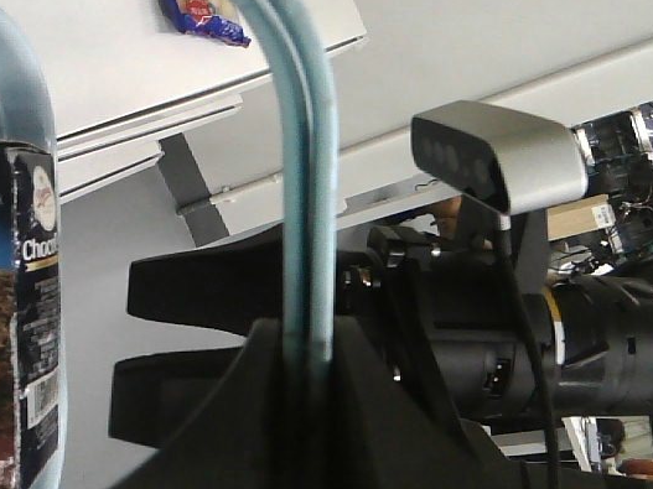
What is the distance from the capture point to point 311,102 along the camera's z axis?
0.297 ft

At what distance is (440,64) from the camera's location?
1.408 meters

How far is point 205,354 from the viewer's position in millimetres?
194

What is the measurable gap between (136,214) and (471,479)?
1842mm

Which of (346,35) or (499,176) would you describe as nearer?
(499,176)

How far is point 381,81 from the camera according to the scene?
1464mm

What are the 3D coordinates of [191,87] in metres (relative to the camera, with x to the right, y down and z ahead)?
(-0.147, -0.171, 0.652)

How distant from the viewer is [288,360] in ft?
0.326

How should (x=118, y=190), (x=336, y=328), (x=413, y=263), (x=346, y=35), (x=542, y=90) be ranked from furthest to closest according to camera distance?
(x=118, y=190) > (x=542, y=90) > (x=346, y=35) > (x=413, y=263) > (x=336, y=328)

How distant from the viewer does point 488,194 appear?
210mm

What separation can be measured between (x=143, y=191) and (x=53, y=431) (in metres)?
1.689

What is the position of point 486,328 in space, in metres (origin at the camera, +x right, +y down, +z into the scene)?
(0.059, 0.031, 0.230)

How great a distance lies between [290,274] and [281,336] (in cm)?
1.2

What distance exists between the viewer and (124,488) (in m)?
0.065

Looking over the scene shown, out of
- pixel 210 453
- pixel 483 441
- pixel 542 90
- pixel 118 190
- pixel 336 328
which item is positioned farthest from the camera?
pixel 118 190

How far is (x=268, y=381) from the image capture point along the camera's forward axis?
0.091 meters

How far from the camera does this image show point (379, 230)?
247 millimetres

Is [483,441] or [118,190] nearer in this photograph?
[483,441]

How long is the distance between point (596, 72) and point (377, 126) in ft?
1.666

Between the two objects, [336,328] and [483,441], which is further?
[483,441]

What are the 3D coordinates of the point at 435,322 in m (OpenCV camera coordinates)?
(0.039, 0.028, 0.224)

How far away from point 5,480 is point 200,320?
0.088 meters

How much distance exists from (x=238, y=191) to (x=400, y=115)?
628 millimetres
